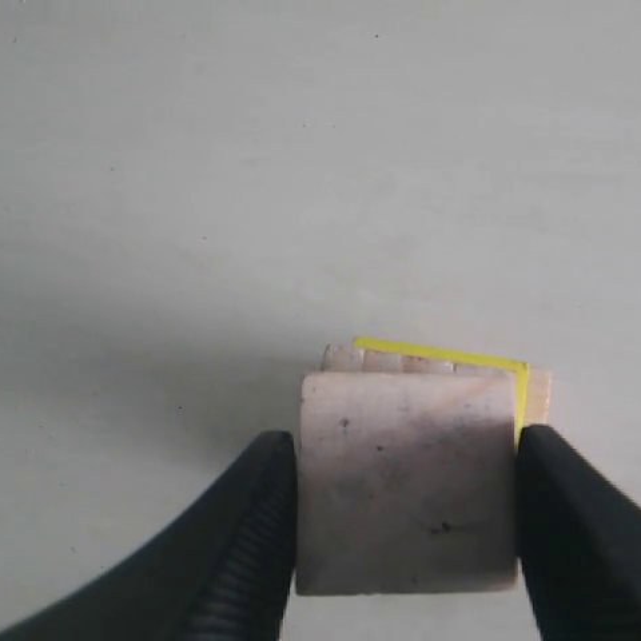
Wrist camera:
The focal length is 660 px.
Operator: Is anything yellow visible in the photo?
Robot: Yes, a yellow strip.
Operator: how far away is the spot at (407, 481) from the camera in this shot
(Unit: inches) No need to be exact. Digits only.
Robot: 5
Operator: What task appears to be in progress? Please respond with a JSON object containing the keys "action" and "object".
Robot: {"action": "holding or moving", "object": "pale block"}
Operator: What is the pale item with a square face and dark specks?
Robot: A block, apparently wooden.
